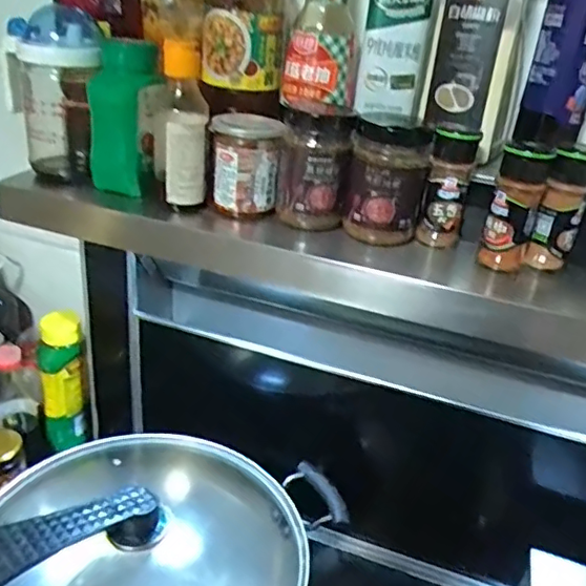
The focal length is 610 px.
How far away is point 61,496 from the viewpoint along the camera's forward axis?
26.54 inches

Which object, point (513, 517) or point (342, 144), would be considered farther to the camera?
point (513, 517)

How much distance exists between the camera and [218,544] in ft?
2.231

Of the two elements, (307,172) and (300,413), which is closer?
(307,172)

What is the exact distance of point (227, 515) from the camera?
689 millimetres

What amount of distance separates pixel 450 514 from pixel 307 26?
2.277 ft

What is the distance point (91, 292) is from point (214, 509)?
308 millimetres

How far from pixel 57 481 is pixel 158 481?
111 mm

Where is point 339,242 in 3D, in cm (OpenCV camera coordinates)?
(4.5, -4.9, 59.0)

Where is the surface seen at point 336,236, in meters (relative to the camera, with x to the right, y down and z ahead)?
(0.042, -0.054, 0.586)

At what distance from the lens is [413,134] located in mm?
506

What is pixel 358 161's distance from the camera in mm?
523

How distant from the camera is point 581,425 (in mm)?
839

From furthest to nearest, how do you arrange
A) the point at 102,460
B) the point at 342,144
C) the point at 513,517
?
the point at 513,517 > the point at 102,460 > the point at 342,144

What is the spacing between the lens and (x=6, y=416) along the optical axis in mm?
837

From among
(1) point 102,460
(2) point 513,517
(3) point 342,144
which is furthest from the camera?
(2) point 513,517

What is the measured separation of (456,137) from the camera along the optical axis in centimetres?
52.3

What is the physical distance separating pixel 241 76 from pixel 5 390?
551 mm

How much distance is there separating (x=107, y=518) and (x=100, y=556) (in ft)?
0.536

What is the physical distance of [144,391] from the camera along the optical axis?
32.93 inches

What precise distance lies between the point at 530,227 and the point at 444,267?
3.72 inches

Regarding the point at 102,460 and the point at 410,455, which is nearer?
the point at 102,460

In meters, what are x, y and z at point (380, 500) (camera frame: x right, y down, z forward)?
(0.134, 0.317, 0.935)
